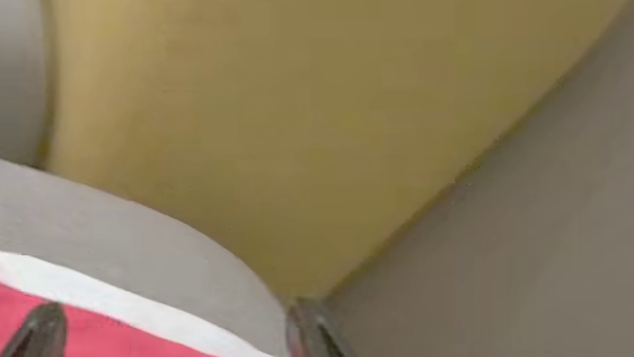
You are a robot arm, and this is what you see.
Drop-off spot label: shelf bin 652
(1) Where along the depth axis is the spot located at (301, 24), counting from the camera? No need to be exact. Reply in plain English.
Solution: From the look of it, the spot located at (301, 24) is 356 millimeters from the camera.
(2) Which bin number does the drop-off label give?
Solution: Bin 652.
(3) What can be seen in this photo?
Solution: A mustard-yellow surface, grey rounded surfaces, a red item with a white edge, and dark gripper tips.
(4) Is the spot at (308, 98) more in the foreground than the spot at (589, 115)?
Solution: Yes
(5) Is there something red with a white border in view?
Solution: Yes, at the lower left.
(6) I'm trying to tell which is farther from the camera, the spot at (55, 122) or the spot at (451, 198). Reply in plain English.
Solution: Of the spot at (55, 122) and the spot at (451, 198), the camera is farther from the spot at (451, 198).
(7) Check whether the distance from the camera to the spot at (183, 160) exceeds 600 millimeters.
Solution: No
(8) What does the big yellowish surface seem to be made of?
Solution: It looks like smooth fabric or another soft covering, though the blur makes it hard to be sure.
